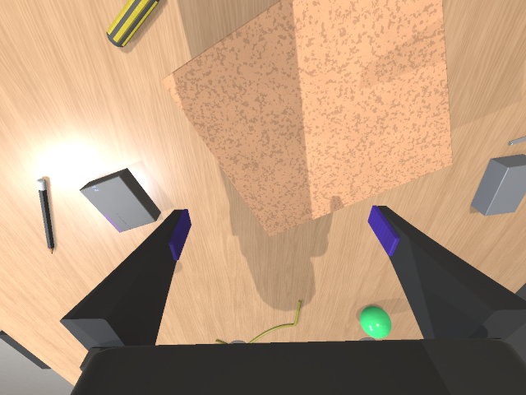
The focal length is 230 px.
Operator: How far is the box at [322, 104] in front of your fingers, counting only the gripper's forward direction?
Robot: 90 millimeters.
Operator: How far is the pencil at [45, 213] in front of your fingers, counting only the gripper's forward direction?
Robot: 155 millimeters.
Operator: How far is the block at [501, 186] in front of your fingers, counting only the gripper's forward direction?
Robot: 138 millimeters.
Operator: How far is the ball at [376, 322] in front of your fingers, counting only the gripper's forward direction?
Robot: 122 millimeters.
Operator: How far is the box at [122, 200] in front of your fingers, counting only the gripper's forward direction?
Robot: 141 millimeters.
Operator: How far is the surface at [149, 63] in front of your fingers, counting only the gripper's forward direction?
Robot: 164 millimeters.
